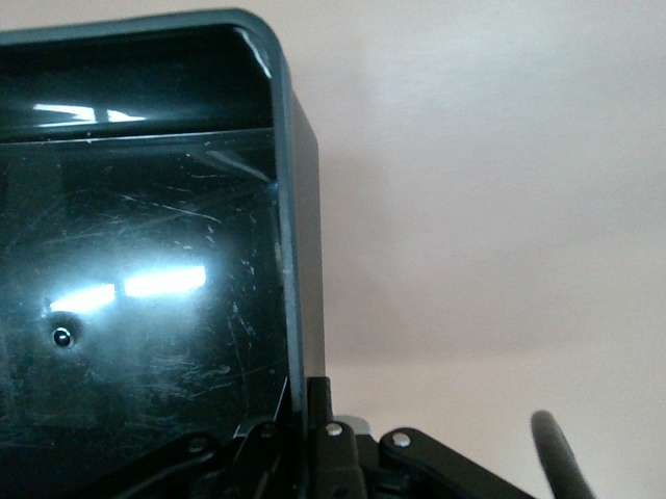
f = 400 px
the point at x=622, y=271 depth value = 360 mm
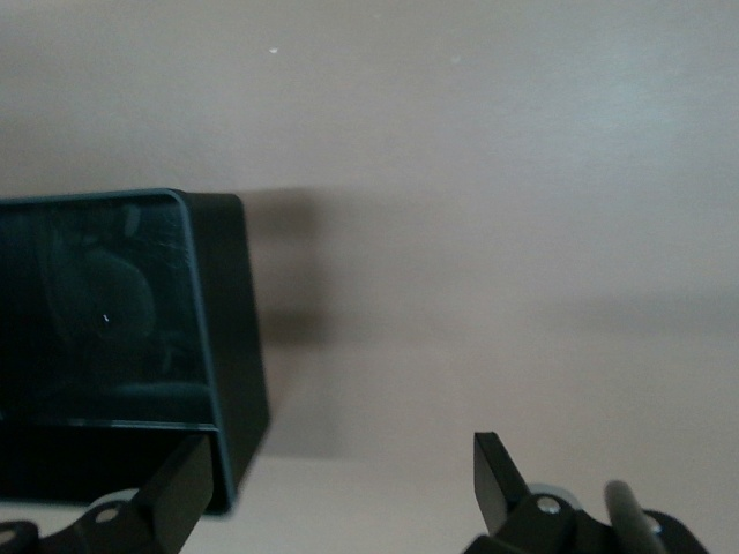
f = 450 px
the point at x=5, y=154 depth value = 389 mm
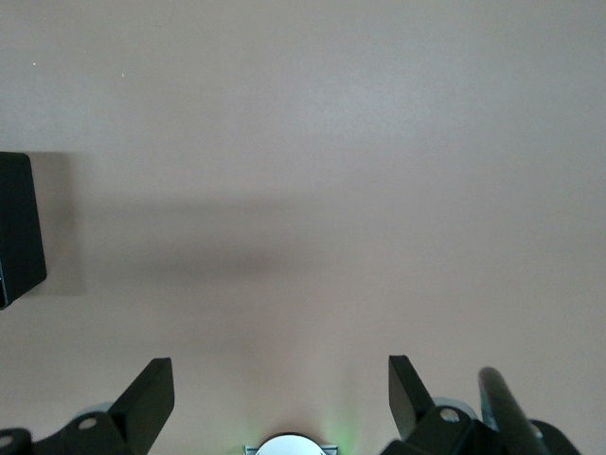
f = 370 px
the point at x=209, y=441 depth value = 723 mm
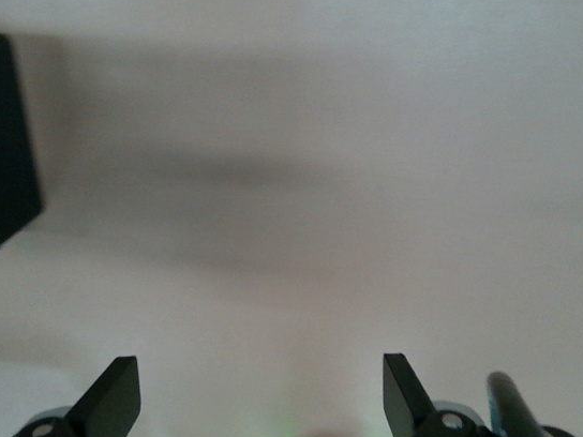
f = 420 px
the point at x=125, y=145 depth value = 494 mm
